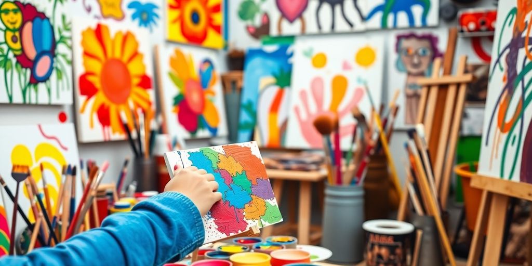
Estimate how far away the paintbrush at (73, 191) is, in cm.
137.1
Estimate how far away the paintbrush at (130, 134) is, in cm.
204.9
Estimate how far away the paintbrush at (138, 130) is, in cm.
206.1
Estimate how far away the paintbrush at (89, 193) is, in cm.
128.1
